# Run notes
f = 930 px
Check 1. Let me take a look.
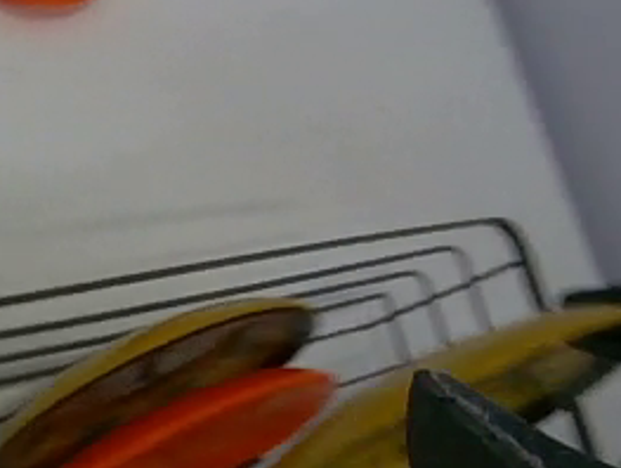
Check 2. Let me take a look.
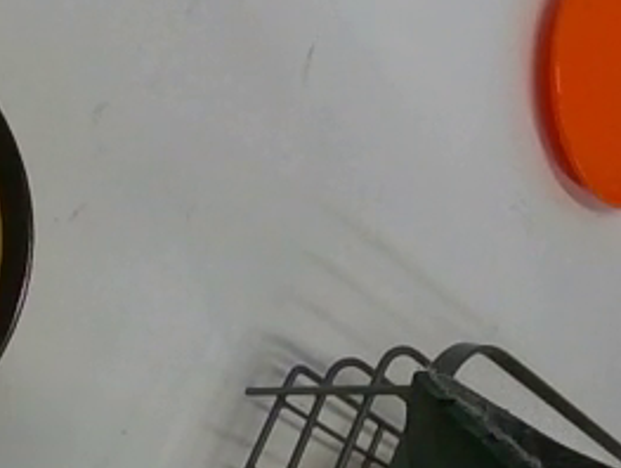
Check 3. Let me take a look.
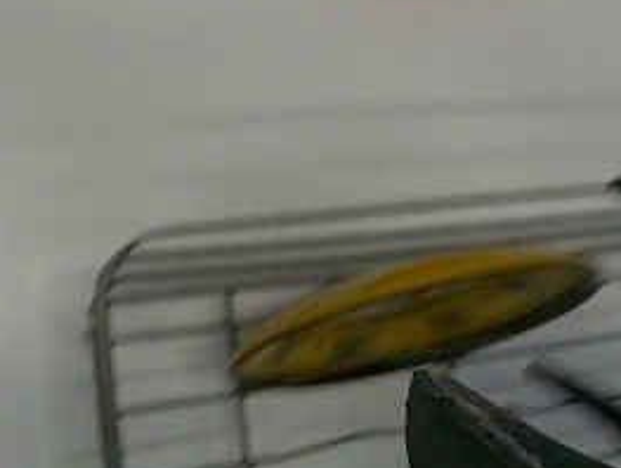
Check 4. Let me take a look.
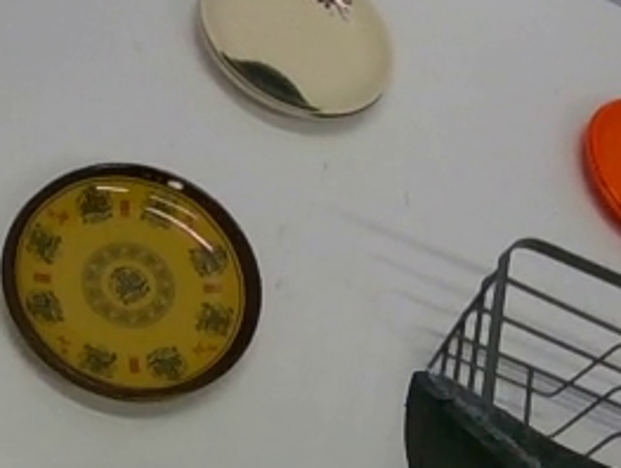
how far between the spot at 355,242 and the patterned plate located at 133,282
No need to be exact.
I'd say 16 cm.
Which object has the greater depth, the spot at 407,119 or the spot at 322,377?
That would be the spot at 407,119.
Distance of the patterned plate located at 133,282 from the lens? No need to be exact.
Its depth is about 54 cm.
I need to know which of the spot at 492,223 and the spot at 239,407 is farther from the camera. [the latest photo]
The spot at 492,223 is further.
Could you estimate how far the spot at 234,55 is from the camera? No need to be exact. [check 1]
It's roughly 62 cm from the lens.
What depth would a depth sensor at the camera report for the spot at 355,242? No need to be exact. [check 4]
The depth is 63 cm.
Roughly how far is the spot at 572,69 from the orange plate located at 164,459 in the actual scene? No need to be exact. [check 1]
Just about 67 cm.
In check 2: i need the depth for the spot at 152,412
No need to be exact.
About 36 cm from the camera.
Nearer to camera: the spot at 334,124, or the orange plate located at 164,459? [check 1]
That would be the orange plate located at 164,459.
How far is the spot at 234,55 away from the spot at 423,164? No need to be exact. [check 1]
About 20 cm apart.
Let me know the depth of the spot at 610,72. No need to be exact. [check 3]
It's roughly 55 cm from the lens.
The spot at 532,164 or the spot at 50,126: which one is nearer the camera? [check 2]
The spot at 50,126, I think.
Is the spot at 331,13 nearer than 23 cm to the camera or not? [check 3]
No
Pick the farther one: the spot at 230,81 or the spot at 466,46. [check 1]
I think the spot at 466,46.
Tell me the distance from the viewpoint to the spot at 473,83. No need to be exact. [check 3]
Close to 50 cm.
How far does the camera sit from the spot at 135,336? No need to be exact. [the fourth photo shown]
Close to 52 cm.
